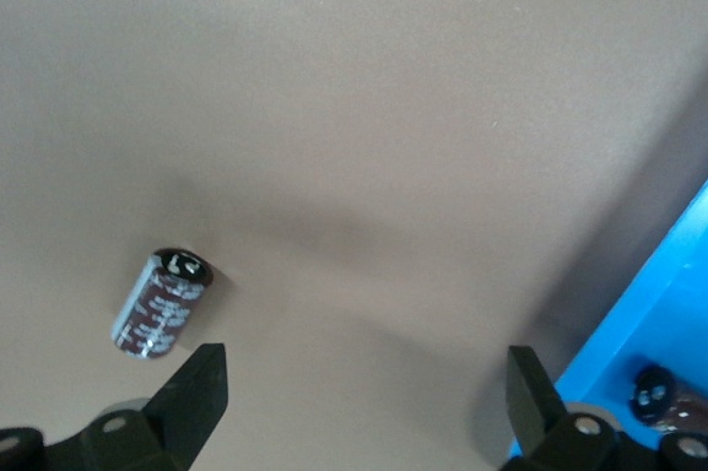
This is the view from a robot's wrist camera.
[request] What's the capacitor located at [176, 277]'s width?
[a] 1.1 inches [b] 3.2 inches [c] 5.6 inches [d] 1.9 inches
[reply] [a]
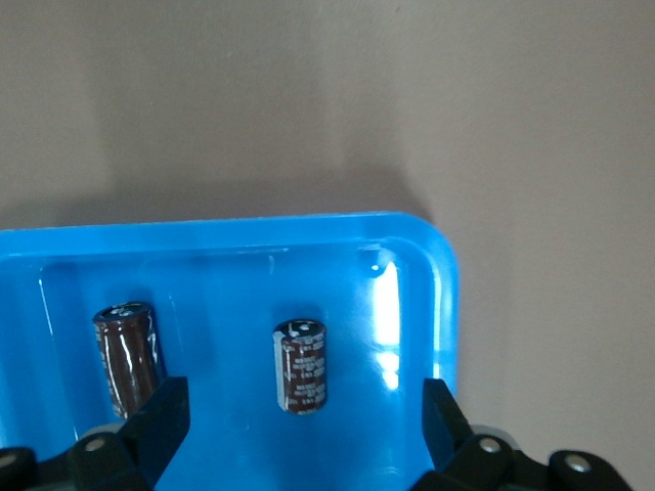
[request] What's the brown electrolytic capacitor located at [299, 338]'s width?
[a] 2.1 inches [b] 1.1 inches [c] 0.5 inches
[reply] [b]
